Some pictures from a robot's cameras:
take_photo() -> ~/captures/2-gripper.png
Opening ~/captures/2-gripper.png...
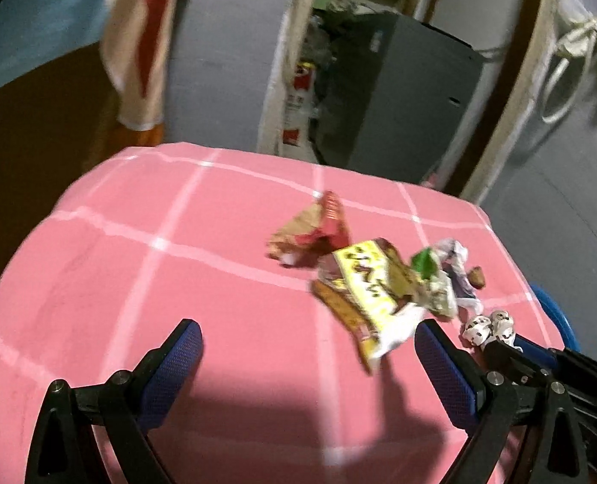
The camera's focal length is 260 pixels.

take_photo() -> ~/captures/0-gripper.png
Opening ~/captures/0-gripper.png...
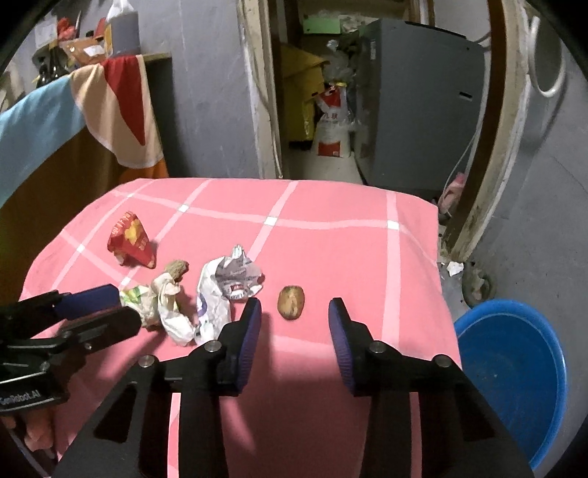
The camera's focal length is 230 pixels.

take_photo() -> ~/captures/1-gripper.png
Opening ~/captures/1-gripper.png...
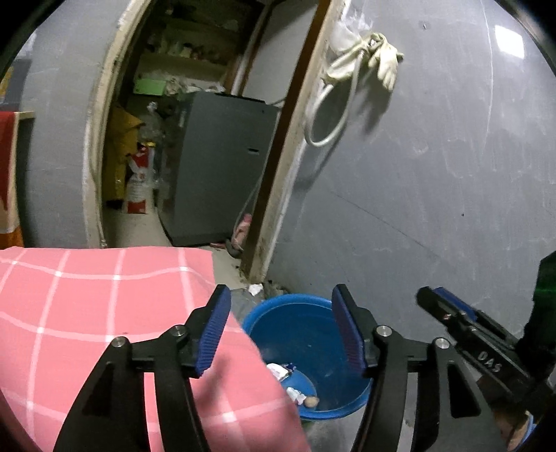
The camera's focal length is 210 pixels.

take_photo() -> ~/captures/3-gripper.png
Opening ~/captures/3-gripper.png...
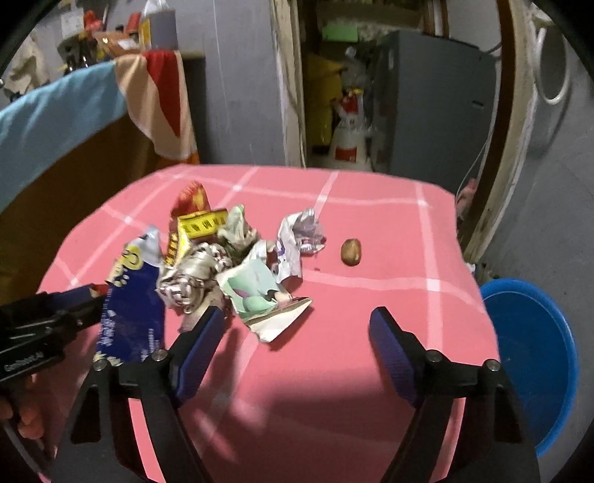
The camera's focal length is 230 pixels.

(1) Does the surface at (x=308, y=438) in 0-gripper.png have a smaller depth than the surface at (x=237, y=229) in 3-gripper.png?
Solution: Yes
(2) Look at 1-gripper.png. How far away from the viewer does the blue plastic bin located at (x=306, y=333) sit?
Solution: 18.5 inches
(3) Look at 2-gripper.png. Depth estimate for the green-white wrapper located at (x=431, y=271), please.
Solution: 5.9 inches
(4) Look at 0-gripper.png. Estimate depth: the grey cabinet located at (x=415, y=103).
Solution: 25.7 inches
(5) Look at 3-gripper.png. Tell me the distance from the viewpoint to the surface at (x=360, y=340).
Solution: 4.7 inches
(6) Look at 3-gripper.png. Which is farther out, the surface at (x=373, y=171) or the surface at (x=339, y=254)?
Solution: The surface at (x=373, y=171)
